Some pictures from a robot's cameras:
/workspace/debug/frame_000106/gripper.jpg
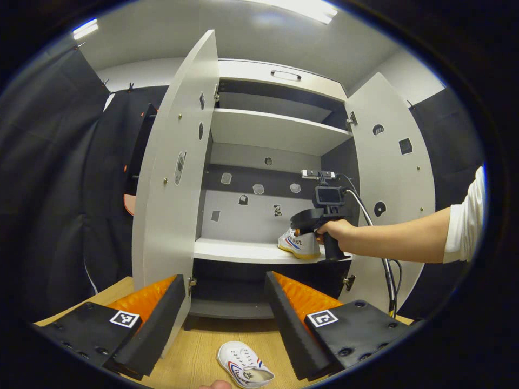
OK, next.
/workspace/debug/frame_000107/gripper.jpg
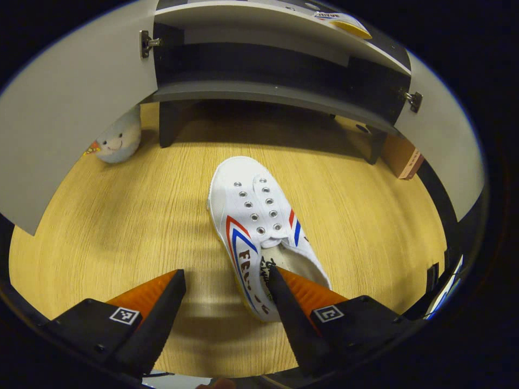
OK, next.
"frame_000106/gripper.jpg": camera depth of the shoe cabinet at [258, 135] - 61.8 cm.
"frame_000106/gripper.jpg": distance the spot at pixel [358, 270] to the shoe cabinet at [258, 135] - 62.1 cm.
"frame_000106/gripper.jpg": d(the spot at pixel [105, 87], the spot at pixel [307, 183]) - 194.1 cm.
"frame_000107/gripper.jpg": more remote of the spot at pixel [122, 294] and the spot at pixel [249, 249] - The spot at pixel [249, 249].
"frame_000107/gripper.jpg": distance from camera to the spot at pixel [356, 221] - 26.5 cm.
